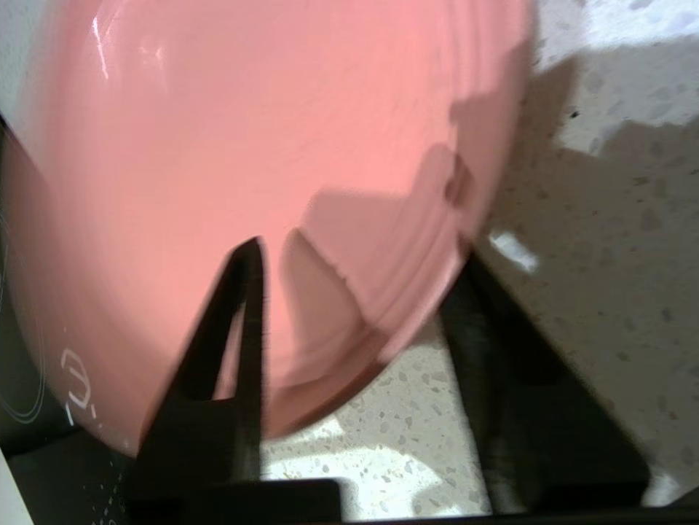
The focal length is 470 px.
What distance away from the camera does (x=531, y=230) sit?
4.84 inches

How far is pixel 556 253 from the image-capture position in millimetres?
120

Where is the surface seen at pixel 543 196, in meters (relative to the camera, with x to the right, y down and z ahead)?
(0.048, -0.016, 0.120)

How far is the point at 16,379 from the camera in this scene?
0.38 m

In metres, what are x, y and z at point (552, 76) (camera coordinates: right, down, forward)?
(0.047, -0.043, 0.114)

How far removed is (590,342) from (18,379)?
0.43m

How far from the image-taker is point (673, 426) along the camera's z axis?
110 mm

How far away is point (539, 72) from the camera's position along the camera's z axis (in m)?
0.12

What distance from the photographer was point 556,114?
114mm

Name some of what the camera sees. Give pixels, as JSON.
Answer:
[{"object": "large flat round pink plate", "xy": [261, 167]}]

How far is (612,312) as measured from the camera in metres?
0.11

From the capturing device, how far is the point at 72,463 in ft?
1.10
